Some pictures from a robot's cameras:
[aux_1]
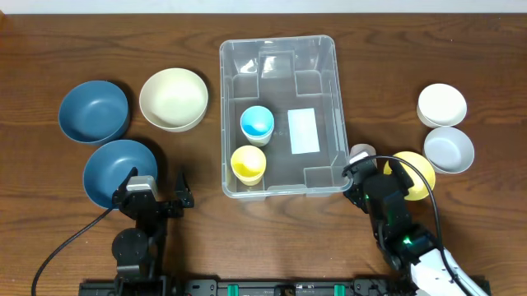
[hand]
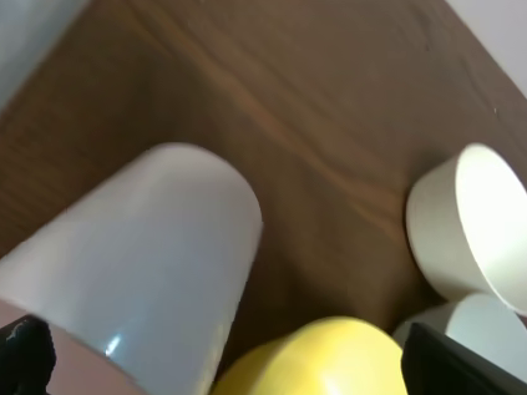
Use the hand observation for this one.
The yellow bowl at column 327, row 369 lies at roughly twenty-one centimetres from the camera.
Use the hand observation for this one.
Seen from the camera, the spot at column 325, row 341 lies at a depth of eighteen centimetres.
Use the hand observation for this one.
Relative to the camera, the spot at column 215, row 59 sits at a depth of twenty-three centimetres.
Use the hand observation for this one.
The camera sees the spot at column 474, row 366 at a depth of seven centimetres.
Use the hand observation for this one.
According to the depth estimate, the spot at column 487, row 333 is twenty-seven centimetres from the camera.
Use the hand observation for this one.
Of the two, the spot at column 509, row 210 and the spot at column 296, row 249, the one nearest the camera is the spot at column 296, row 249.
